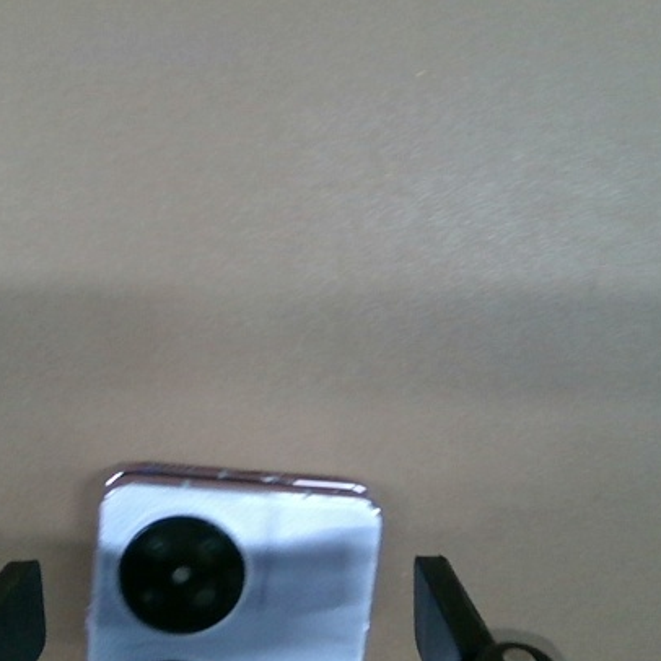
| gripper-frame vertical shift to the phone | 0.6 cm down |
